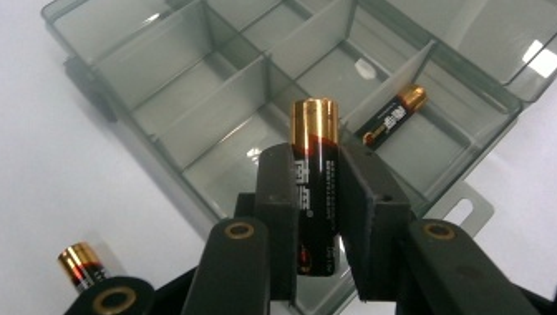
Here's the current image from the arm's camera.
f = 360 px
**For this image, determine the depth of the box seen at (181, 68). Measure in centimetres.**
20.8 cm.

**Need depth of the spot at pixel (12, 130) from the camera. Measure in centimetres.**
20.3 cm.

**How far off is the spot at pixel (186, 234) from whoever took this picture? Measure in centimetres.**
18.0 cm.

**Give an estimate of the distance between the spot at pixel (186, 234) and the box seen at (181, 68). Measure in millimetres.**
94 mm.

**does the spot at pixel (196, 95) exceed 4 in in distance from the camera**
Yes.

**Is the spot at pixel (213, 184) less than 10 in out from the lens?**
Yes.

